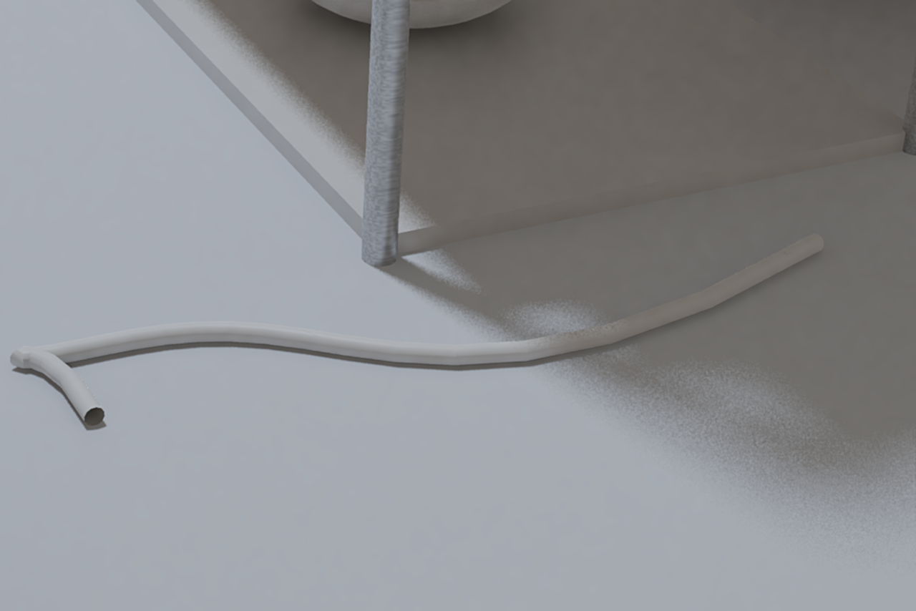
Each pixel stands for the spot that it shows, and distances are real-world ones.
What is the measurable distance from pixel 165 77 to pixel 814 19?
280mm

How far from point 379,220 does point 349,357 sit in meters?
0.060

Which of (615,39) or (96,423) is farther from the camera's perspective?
(615,39)

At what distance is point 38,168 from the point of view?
0.753m

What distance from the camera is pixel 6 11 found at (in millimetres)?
867

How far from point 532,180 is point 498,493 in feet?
0.581

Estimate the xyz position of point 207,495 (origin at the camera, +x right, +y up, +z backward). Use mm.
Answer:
(-69, -53, -594)

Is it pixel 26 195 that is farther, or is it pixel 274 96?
pixel 274 96

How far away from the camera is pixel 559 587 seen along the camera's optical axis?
0.568m

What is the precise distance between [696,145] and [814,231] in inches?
2.37

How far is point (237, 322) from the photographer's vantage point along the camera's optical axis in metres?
0.661

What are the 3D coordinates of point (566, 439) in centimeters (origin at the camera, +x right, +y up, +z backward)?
(3.2, -3.9, -62.8)

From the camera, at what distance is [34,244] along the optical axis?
0.707 metres

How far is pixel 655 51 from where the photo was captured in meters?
0.853

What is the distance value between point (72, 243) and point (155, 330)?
7.1cm

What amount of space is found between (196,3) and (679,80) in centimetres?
19.7

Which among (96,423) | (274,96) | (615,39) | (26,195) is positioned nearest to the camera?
(96,423)

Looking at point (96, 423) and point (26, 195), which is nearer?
point (96, 423)

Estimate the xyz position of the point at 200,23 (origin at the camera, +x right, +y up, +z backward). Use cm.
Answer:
(-10.2, 11.1, -84.9)

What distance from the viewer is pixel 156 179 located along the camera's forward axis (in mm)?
751

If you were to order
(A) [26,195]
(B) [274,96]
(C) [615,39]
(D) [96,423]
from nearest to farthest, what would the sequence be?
(D) [96,423]
(A) [26,195]
(B) [274,96]
(C) [615,39]

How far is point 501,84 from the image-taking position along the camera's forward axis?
2.680ft

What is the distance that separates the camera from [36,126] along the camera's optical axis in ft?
2.562
